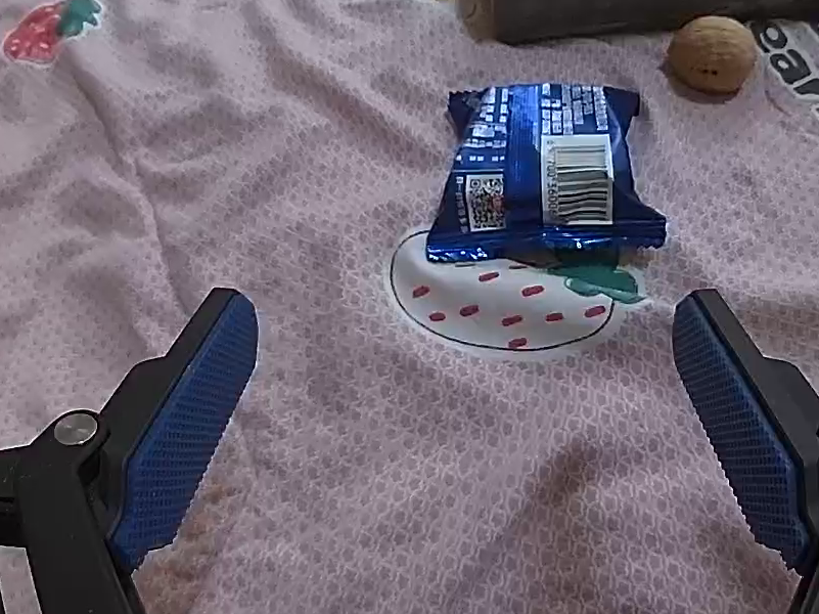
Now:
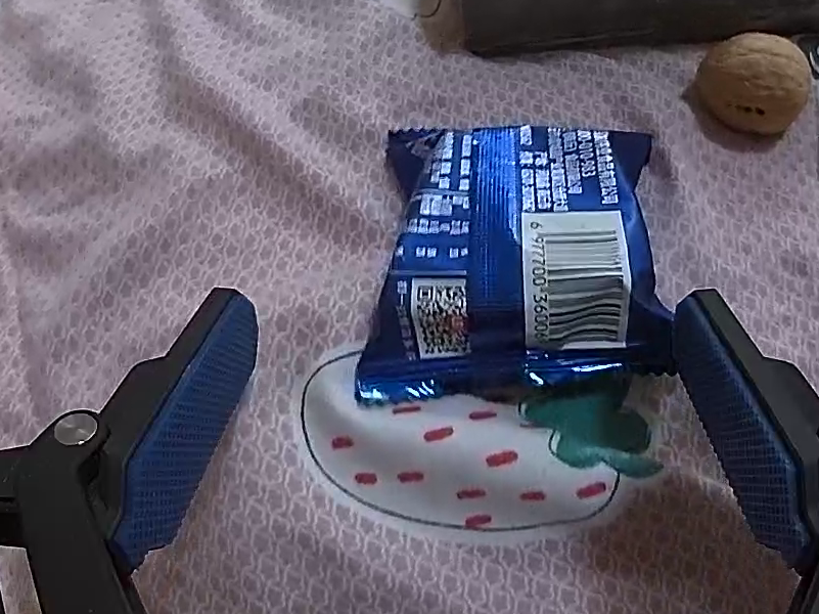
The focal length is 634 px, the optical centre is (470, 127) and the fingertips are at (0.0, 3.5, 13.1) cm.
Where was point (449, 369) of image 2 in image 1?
[491, 240]
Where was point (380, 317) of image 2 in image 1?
[444, 203]
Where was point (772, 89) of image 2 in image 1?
[721, 54]
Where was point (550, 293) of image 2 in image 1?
[559, 181]
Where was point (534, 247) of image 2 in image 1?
[549, 154]
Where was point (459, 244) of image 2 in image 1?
[499, 153]
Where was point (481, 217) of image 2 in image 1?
[514, 138]
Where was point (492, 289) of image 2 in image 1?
[521, 181]
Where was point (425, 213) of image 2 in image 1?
[476, 135]
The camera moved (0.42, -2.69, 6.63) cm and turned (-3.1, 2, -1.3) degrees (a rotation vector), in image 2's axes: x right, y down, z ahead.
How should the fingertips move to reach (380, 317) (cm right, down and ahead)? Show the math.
In image 1: (444, 203)
Lens distortion: small
With the camera's turn undone = (444, 203) rotated by (3.1, -2, 1.3) degrees = (421, 168)
Shift in y = 168 - 317 = -149 px
Pixels from centre = 168 - 127 = 41 px
Depth = (focal length × move down - pixels from centre × move ahead) / shift = (634 × (-2.69) - 41 × 6.63) / (-149) = (-1705.46 - 271.83) / (-149) = -1977.29 / (-149) = 13.3 cm
Right of the camera ≈ -2.0 cm
Down from the camera ≈ 4.1 cm
Offset = (right, down, depth) - fingertips = (-2.0, 4.1, 13.3) - (0.0, 3.5, 13.1) = (-2.0, 0.6, 0.2) cm
Between the fingers? yes
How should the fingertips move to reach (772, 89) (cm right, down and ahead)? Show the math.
In image 1: (721, 54)
Lens distortion: significant, but it mostly cancels in the depth
With the camera's turn undone = (721, 54) rotated by (3.1, -2, 1.3) degrees = (699, 26)
Shift in x = 699 - 772 = -73 px
Pixels from centre = 699 - 470 = 229 px
Depth = (focal length × move right - pixels from centre × move ahead) / shift = (634 × 0.42 - 229 × 6.63) / (-73) = (266.28 - 1518.27) / (-73) = -1251.99 / (-73) = 17.2 cm
Right of the camera ≈ 9.0 cm
Down from the camera ≈ -1.1 cm
Offset = (right, down, depth) - fingertips = (9.0, -1.1, 17.2) - (0.0, 3.5, 13.1) = (9.0, -4.6, 4.1) cm
Between the fingers? no
